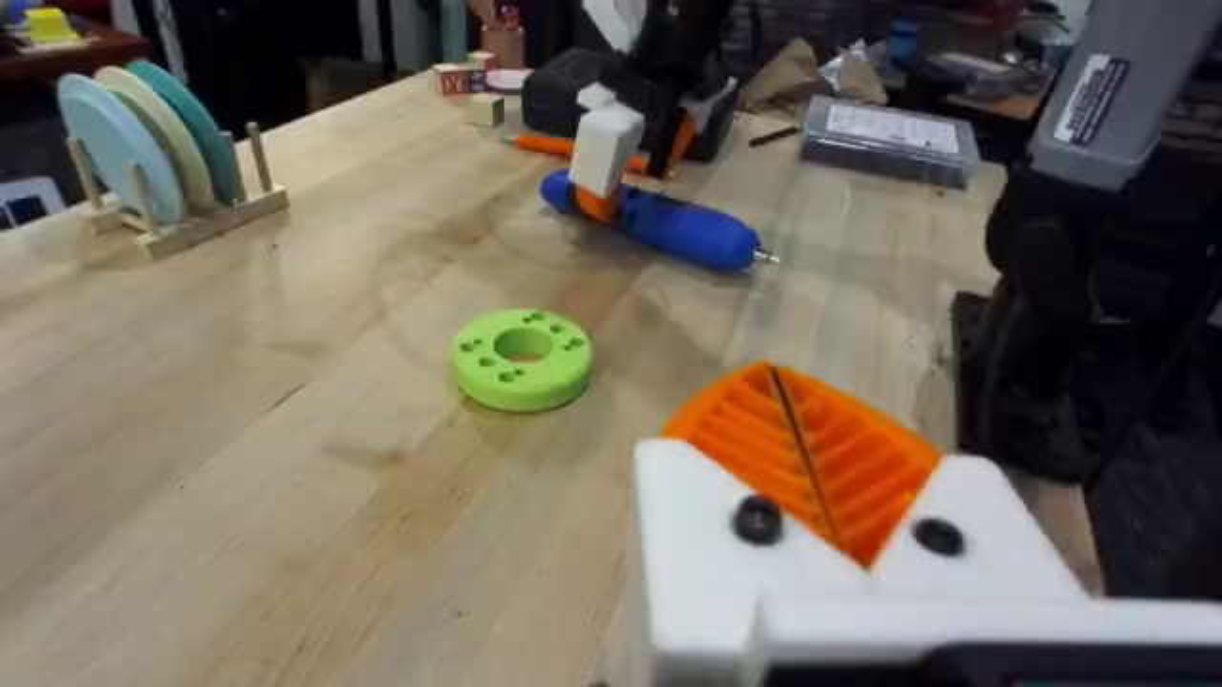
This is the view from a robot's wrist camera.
Any idea how wide the green disc at pixel 520,353 is?
approximately 8.4 centimetres
